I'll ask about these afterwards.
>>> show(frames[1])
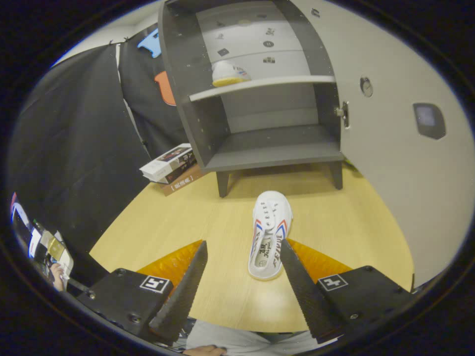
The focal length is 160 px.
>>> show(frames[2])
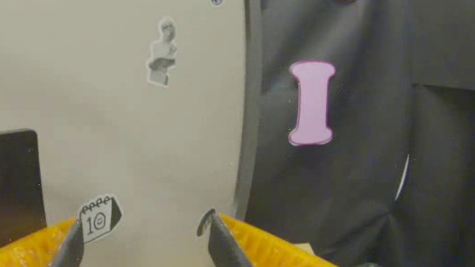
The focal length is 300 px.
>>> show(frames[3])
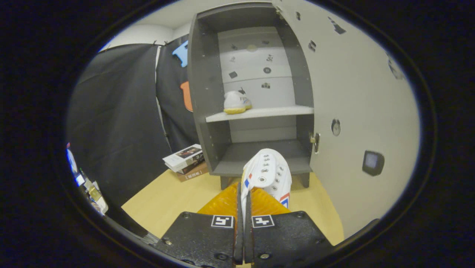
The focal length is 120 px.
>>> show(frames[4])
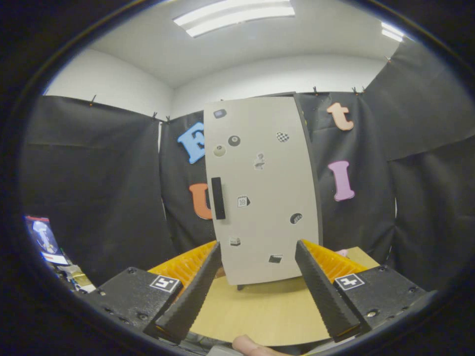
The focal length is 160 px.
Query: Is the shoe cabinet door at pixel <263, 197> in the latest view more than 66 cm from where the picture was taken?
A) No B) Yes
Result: A
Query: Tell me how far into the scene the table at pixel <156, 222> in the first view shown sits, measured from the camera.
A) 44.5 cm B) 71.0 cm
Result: A
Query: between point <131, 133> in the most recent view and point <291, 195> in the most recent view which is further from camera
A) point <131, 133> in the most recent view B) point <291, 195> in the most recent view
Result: A
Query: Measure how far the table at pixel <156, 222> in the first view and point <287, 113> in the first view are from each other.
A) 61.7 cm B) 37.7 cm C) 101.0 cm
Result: A
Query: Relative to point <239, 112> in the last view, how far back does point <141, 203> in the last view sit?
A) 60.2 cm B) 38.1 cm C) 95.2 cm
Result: A
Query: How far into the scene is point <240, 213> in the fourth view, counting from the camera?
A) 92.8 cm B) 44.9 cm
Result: B
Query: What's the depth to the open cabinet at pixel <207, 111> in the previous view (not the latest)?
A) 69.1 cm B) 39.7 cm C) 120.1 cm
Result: B
